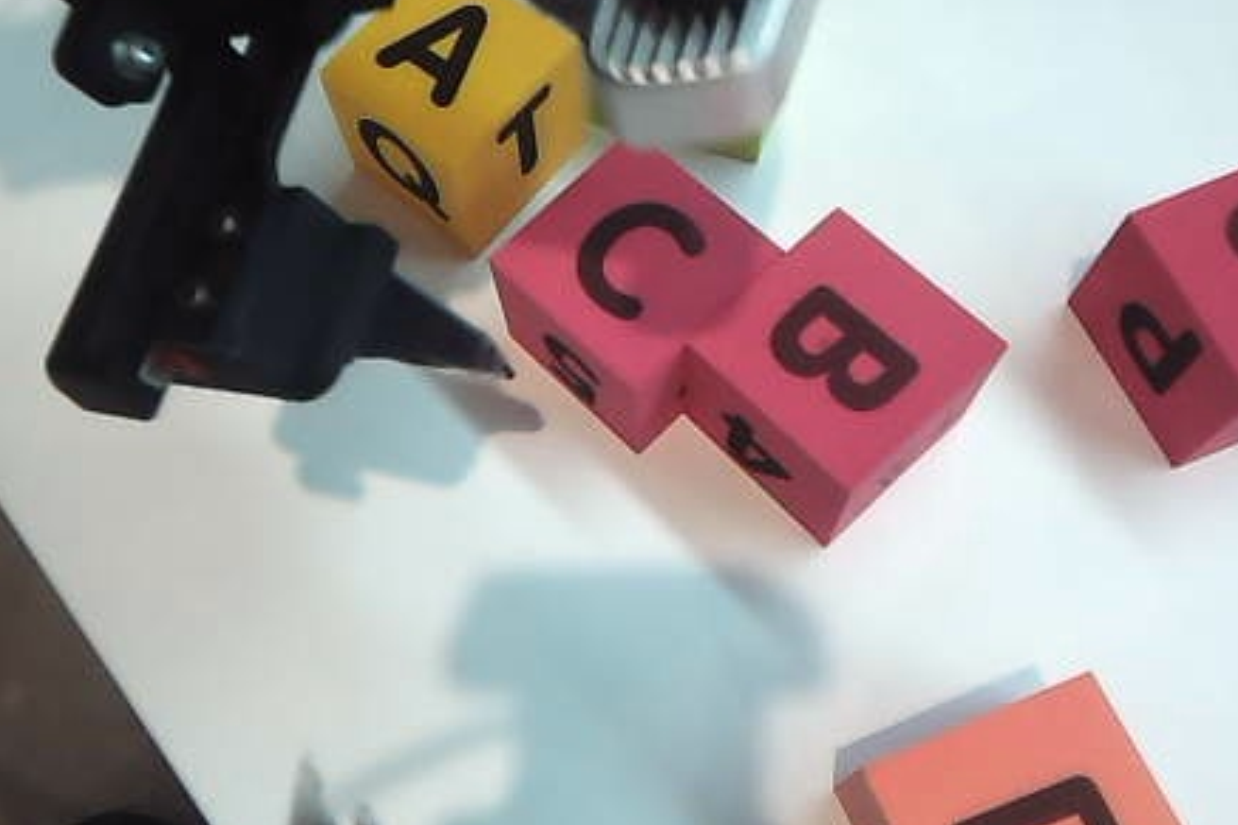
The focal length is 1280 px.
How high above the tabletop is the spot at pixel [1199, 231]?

5.0 centimeters

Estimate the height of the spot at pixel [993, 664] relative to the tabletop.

0.0 centimeters

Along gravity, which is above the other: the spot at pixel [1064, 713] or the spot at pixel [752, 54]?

the spot at pixel [752, 54]

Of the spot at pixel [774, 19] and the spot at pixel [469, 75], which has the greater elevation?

the spot at pixel [774, 19]

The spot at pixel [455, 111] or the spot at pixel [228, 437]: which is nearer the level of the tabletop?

the spot at pixel [228, 437]

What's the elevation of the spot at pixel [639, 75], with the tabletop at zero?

20.1 centimeters

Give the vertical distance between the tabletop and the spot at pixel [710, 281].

5.0 centimeters

